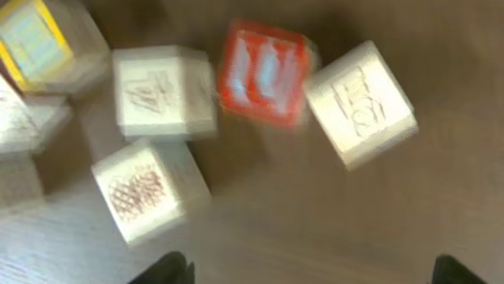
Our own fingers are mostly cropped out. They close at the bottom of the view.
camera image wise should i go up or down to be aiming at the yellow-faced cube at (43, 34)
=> Move the hand up.
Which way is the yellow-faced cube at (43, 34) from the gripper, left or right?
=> Should be left.
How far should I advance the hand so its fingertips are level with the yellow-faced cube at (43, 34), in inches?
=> 4.4 inches or so.
